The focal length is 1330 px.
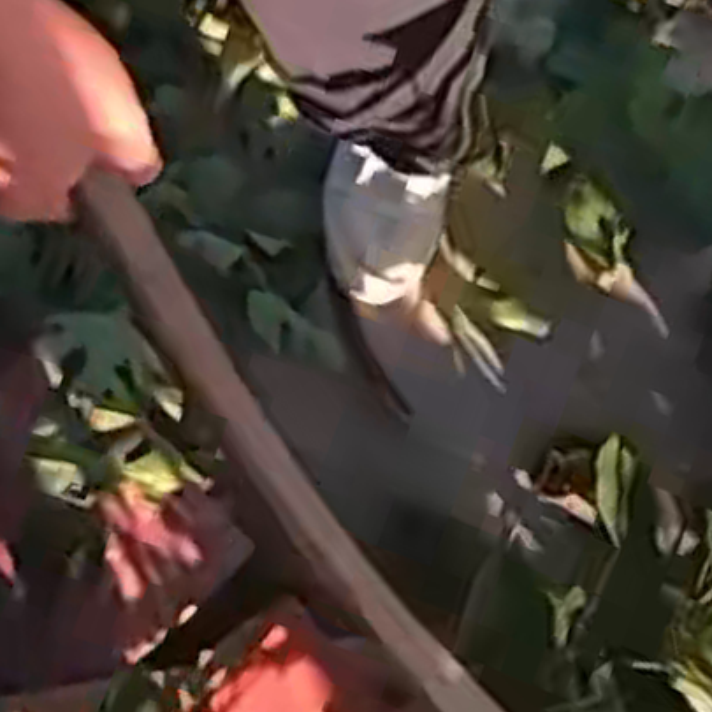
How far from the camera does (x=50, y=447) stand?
113.0 cm

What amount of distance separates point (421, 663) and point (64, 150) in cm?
26.1

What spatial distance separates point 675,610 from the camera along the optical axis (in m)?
1.12

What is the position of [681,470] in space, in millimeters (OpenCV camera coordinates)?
(286, 100, 1154)

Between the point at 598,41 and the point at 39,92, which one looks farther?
the point at 598,41

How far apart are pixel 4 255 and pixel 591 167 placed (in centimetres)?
55.4

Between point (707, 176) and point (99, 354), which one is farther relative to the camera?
point (707, 176)

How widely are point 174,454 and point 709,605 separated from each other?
46.3cm

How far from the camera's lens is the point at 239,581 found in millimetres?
1088

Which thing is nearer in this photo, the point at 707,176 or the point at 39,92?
the point at 39,92

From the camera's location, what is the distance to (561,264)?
1.22m

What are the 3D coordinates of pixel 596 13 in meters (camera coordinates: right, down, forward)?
(0.225, -0.319, 1.248)

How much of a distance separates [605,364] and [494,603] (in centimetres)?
32.8

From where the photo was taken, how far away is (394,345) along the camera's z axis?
121.4cm

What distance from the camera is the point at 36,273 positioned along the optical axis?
1.28m

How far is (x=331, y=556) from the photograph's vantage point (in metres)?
0.57

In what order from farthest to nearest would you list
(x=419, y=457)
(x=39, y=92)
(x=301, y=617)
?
(x=419, y=457), (x=301, y=617), (x=39, y=92)

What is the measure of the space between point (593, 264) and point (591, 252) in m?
0.02

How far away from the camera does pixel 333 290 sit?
122.4 centimetres

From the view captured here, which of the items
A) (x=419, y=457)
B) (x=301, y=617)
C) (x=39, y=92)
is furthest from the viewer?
(x=419, y=457)

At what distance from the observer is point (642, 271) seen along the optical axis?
116.6 cm

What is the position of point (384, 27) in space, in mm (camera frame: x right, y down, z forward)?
(15, -173, 716)

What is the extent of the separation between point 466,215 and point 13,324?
1.427 ft
